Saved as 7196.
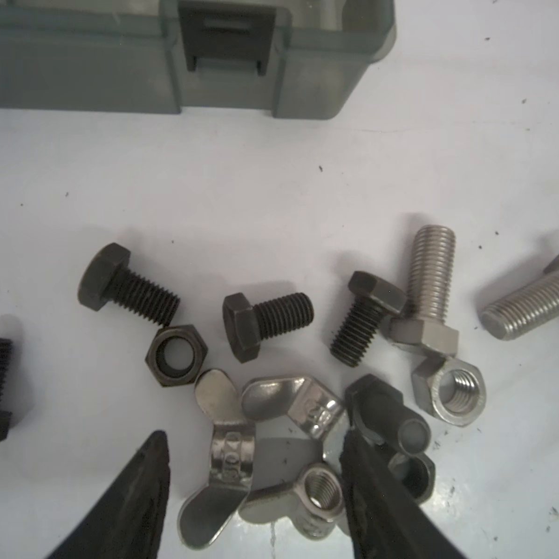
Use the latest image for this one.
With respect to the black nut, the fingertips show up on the right side of the frame.
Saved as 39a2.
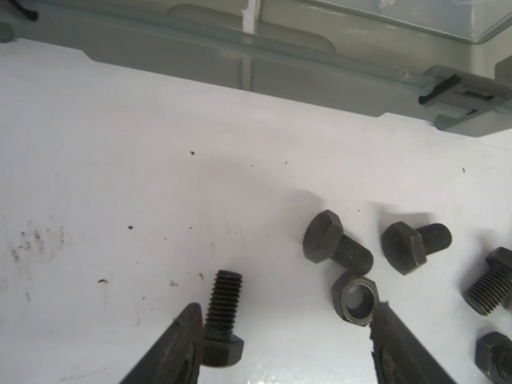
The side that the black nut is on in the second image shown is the right.
